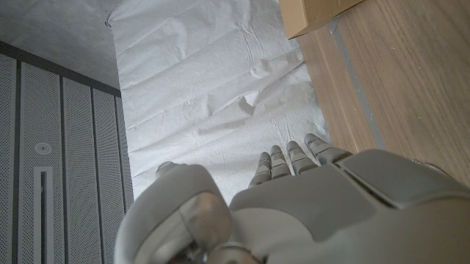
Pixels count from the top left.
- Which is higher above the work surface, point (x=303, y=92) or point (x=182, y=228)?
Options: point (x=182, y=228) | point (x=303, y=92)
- point (x=182, y=228)
